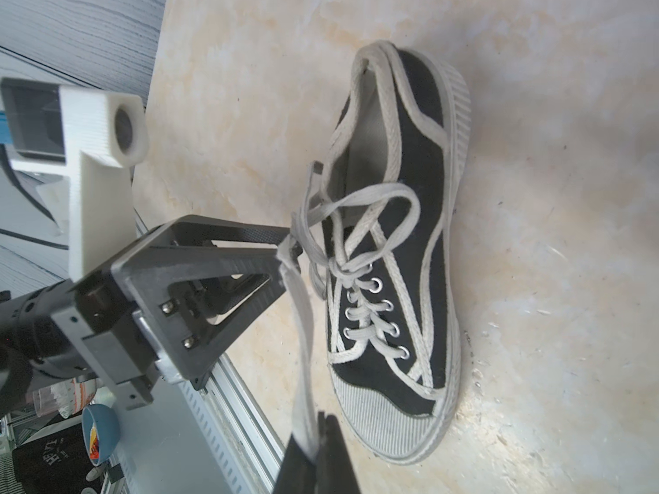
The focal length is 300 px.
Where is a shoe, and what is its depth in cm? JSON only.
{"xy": [382, 206], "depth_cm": 14.7}
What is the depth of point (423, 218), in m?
0.151
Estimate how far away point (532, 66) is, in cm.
16.5
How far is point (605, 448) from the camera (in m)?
0.157
